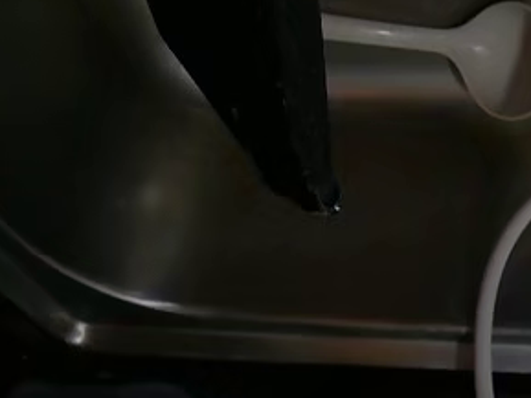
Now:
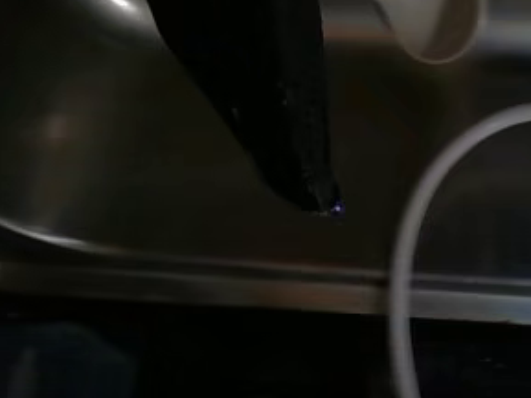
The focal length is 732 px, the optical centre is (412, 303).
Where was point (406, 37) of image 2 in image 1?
[481, 95]
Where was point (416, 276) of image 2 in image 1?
[497, 330]
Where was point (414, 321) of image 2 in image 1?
[496, 376]
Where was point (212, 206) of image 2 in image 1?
[295, 265]
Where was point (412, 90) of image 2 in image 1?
[487, 145]
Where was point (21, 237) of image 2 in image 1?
[115, 300]
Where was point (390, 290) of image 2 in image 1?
[473, 346]
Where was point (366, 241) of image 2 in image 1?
[447, 296]
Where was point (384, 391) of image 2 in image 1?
out of view
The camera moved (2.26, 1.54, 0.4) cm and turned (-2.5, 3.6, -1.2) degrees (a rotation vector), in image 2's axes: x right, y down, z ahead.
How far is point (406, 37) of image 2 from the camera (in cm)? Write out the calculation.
Match in image 1: (481, 95)
Lens distortion: small
Without the rotation = (481, 95) rotated by (2.5, -3.6, 1.2) degrees = (440, 62)
Parallax in x = 440 - 406 = 34 px
Pixels from centre = 440 - 412 = 28 px
Depth = (focal length * move right - pixels from centre * move ahead) / parallax = (732 * 2.26 - 28 * 0.4) / 34 = (1654.32 - 11.2) / 34 = 1643.12 / 34 = 48.3 cm
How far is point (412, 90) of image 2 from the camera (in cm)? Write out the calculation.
Match in image 1: (487, 145)
Lens distortion: small
Without the rotation = (487, 145) rotated by (2.5, -3.6, 1.2) degrees = (445, 113)
Parallax in x = 445 - 412 = 33 px
Pixels from centre = 445 - 412 = 33 px
Depth = (focal length * move right - pixels from centre * move ahead) / parallax = (732 * 2.26 - 33 * 0.4) / 33 = (1654.32 - 13.2) / 33 = 1641.12 / 33 = 49.7 cm
